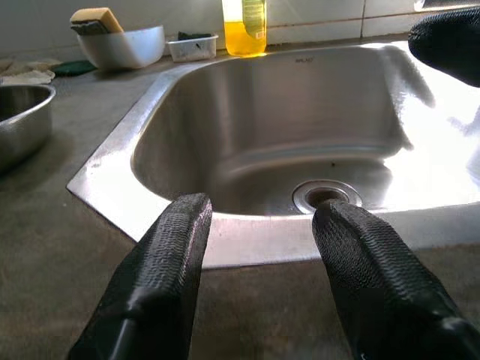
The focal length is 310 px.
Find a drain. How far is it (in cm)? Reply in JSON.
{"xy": [310, 194], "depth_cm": 49.7}
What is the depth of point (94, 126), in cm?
25.8
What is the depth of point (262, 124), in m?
0.55
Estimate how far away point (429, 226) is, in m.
0.11
